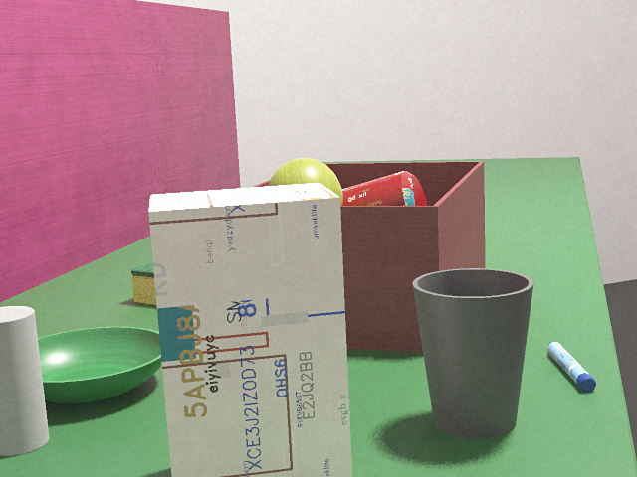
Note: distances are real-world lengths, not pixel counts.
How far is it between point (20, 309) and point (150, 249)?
24.23 inches

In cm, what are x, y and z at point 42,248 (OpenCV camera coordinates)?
(-43.2, 1.6, 137.0)

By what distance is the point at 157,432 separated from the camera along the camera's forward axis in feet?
1.892

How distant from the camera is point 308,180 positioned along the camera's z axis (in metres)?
0.773

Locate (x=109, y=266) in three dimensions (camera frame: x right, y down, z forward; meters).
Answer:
(-0.258, 0.035, 1.084)

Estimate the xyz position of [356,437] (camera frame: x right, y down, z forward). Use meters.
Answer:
(0.024, 0.126, 0.554)

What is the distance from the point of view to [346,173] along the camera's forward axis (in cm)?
100.6

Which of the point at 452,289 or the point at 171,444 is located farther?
the point at 452,289

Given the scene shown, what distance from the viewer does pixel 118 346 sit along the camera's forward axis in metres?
0.711

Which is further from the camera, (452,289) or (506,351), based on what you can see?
(452,289)

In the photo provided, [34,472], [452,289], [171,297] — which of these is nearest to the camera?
[171,297]

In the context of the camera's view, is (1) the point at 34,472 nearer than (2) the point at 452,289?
Yes

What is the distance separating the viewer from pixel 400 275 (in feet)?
2.302

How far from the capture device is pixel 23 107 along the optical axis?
1.320 metres

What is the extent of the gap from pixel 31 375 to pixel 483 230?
555 millimetres

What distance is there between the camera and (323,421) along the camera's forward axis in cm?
47.4

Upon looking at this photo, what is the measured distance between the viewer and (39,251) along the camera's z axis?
136.2 centimetres

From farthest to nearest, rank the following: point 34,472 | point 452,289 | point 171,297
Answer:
point 452,289 > point 34,472 > point 171,297

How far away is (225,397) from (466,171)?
22.37 inches

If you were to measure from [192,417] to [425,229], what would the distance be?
11.43 inches

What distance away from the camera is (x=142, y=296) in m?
0.895

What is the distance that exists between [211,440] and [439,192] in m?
0.571

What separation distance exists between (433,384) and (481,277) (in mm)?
81
